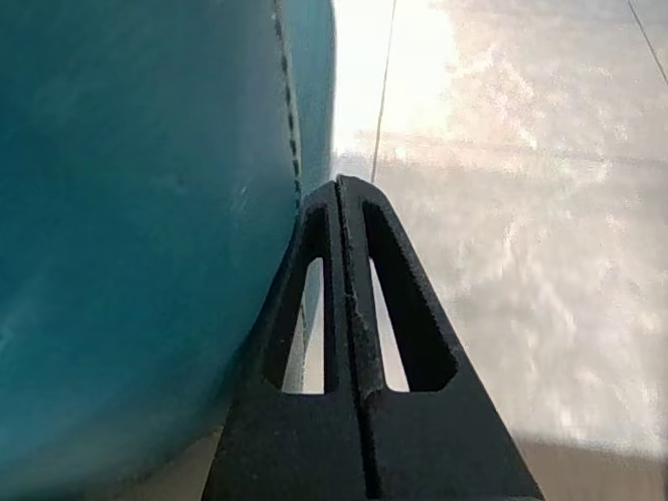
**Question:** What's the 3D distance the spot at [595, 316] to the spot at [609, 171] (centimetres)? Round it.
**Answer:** 37 cm

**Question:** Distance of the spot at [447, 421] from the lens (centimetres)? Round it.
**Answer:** 8 cm

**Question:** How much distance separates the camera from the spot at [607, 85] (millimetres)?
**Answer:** 1457 mm

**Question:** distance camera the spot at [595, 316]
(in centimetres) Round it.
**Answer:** 98 cm

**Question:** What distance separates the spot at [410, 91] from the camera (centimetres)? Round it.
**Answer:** 141 cm

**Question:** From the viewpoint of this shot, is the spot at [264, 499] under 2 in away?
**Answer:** no

